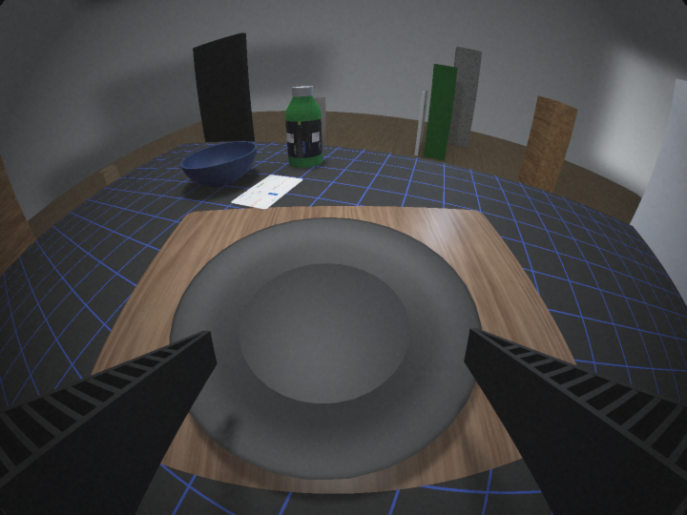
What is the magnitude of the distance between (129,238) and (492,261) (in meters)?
0.39

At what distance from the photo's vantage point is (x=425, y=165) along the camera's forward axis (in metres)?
0.40

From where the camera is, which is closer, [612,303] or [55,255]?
[612,303]

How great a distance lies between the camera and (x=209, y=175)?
0.29 m

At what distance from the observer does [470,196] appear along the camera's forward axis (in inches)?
12.39

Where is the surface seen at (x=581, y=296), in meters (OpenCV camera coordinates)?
(0.227, 0.037, 0.178)

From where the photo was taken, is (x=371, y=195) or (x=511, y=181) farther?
(x=511, y=181)

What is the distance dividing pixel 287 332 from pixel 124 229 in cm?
27.6

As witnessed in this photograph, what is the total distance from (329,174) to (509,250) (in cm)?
24.8

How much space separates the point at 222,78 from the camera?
1.66 m

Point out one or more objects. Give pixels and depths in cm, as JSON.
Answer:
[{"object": "bowl", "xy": [218, 155], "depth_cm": 36.6}, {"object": "card", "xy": [266, 192], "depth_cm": 30.9}, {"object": "plate", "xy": [329, 347], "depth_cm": 14.9}, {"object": "bottle", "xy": [303, 129], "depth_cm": 33.5}]

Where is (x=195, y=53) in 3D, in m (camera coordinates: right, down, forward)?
(-1.273, -1.747, 1.541)

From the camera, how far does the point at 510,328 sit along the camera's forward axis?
0.16 metres

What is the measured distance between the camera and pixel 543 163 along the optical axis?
1.17 meters

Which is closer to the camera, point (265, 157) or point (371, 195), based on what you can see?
point (371, 195)

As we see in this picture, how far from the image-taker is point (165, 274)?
0.20 meters

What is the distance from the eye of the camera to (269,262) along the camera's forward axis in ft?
0.65

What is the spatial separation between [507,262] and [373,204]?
153 millimetres
